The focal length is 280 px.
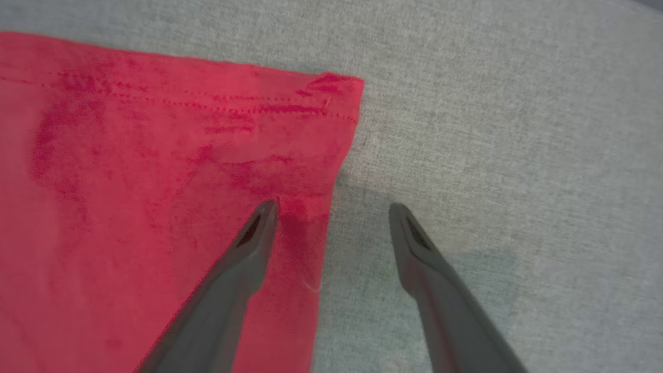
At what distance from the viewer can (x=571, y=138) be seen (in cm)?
11.7

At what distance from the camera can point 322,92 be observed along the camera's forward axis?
10.6 cm

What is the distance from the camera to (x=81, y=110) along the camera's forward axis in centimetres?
9.8

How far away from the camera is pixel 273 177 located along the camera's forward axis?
0.350 ft

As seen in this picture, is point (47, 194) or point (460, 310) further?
point (47, 194)

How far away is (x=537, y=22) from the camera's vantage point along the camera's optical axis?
0.114 metres

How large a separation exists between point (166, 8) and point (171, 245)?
90mm

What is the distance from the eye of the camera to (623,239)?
125 mm

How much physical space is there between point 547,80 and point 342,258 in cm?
11.1

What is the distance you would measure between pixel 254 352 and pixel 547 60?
0.172 m

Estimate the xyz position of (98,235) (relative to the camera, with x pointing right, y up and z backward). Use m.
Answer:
(-0.091, -0.019, -0.104)

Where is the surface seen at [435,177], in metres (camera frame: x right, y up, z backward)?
(0.042, 0.003, -0.113)

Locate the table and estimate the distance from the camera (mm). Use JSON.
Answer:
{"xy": [528, 149], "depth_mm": 115}

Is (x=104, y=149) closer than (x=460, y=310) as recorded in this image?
No

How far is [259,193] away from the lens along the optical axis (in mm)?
107

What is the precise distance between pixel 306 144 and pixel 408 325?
0.288ft

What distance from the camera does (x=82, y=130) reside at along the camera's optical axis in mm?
99

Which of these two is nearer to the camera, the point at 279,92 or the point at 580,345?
the point at 279,92
